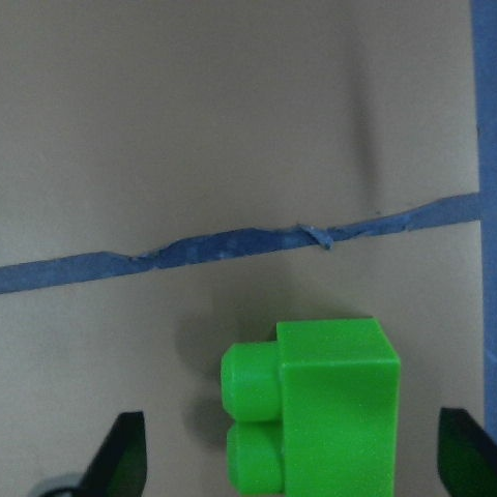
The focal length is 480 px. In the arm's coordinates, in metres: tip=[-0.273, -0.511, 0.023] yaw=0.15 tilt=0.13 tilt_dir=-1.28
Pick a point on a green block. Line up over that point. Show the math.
Green block: pixel (310, 398)
Going straight down, the gripper lands at: (289, 421)
Error right in the image ≈ 0.006 m
Error up in the image ≈ 0.011 m
Image right, in the arm's axes = (cos(yaw), sin(yaw)) = (cos(0.15), sin(0.15)) = (0.989, 0.149)
Image up, in the arm's axes = (-sin(yaw), cos(yaw)) = (-0.149, 0.989)
Move = error right × image right + error up × image up = 0.006 × (0.989, 0.149) + 0.011 × (-0.149, 0.989) = (0.004, 0.012) m
Goal = tip + move = (-0.273, -0.511) + (0.004, 0.012) = (-0.269, -0.499) m
Distance to move = √(0.004² + 0.012²) = 0.013 m
Already lined up (within 0.02 m)? 0.013 < 0.02, so yes
